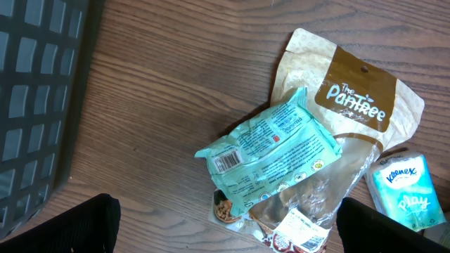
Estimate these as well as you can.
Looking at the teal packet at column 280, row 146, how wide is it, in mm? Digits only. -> 73
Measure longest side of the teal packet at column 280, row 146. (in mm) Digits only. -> 115
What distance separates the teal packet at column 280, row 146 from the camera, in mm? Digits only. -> 214
